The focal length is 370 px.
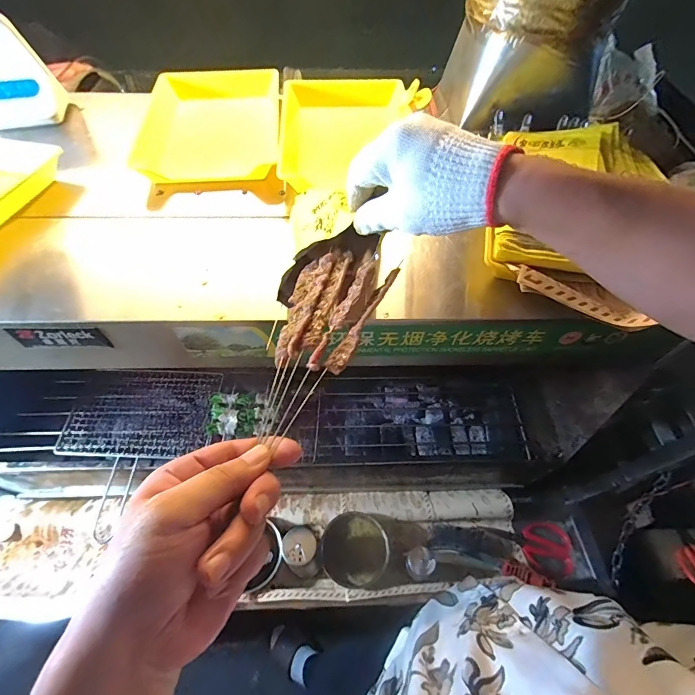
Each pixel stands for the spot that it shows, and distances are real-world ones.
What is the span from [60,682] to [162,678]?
4.3cm

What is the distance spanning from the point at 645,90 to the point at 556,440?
101.8 centimetres

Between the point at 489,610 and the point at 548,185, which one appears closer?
the point at 548,185

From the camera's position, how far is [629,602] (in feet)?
3.176

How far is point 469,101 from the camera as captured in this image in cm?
58.6

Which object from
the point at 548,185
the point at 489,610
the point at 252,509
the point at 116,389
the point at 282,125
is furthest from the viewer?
the point at 116,389

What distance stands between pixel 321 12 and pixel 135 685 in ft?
4.982

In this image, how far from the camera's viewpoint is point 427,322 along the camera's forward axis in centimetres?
41.8

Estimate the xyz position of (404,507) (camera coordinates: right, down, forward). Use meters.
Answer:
(0.124, 0.347, 0.806)

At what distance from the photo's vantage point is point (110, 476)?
0.663 meters

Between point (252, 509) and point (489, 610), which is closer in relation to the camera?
point (252, 509)

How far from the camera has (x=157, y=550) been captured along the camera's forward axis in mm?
172

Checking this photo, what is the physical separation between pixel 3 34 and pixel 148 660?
31.62 inches

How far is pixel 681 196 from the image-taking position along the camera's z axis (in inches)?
9.00

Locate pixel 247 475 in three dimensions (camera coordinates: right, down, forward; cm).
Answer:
(-5.8, 7.5, 21.7)

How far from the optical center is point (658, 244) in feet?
0.779

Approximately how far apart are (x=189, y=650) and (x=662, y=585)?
1249 millimetres

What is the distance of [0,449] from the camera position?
2.237 ft

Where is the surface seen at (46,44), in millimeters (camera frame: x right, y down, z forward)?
(-938, -945, 1161)

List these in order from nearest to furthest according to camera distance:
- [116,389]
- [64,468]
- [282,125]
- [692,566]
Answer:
1. [282,125]
2. [64,468]
3. [116,389]
4. [692,566]

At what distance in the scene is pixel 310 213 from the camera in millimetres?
419

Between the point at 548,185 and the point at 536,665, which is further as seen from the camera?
the point at 536,665

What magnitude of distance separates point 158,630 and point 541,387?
2.602 feet
